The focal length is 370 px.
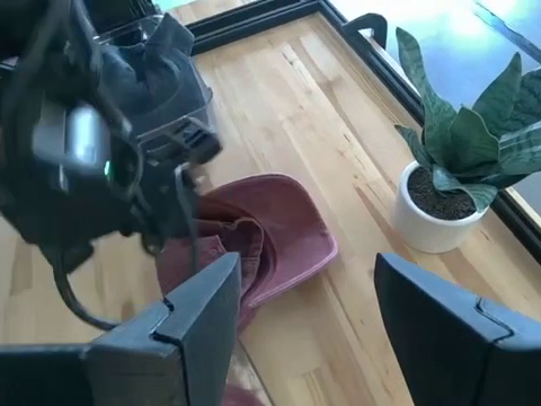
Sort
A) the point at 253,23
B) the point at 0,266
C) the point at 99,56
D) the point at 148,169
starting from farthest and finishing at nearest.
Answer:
the point at 253,23 → the point at 0,266 → the point at 148,169 → the point at 99,56

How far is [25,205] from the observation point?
0.198 m

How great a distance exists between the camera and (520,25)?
193.7 cm

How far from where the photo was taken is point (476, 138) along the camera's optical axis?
29.4 centimetres

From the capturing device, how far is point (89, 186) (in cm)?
20.4

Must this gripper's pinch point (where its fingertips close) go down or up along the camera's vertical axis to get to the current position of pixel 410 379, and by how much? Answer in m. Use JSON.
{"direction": "down", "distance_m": 0.022}

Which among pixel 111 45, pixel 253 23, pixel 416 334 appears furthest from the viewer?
pixel 253 23

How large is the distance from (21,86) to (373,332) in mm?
385

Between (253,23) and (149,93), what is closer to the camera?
(149,93)

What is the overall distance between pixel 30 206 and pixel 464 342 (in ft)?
0.706

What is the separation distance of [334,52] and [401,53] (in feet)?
1.221

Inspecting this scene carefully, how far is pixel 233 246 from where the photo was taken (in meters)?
0.443

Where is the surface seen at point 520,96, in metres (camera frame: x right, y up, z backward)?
(0.223, 0.095, -0.318)

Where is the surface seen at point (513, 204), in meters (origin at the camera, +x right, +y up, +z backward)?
(0.299, -0.002, -0.439)

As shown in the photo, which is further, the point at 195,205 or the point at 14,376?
the point at 195,205

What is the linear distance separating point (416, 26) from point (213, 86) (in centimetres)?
185.6

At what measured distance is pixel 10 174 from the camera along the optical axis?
184 millimetres

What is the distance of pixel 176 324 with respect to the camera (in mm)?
63

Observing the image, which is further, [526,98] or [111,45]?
[111,45]

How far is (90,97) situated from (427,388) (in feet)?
0.769

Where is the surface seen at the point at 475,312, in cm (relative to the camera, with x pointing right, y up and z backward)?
(3.8, -2.1, -6.7)

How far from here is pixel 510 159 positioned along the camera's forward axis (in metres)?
0.310

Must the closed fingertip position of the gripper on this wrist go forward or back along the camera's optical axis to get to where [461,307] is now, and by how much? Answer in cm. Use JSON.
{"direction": "back", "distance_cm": 4.0}

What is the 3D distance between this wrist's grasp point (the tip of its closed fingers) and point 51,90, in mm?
191

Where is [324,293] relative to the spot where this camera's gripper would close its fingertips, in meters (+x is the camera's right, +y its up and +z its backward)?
(0.051, -0.089, -0.326)

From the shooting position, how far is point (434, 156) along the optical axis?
34.2 cm

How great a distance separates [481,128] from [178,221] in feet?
0.810
